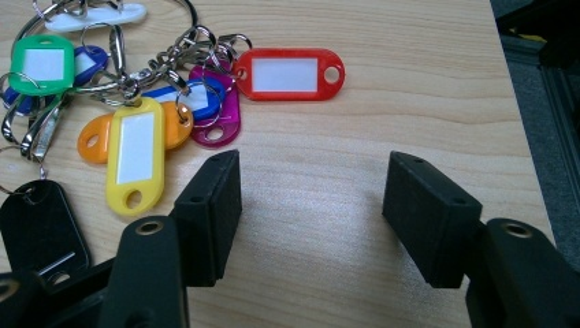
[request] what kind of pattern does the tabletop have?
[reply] light wood grain
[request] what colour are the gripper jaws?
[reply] black
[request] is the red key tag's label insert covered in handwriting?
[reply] No, the label insert on the red tag is blank.
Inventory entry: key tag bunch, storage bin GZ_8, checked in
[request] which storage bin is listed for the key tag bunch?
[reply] GZ_8
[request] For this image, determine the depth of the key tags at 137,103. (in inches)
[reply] 4.6 inches.
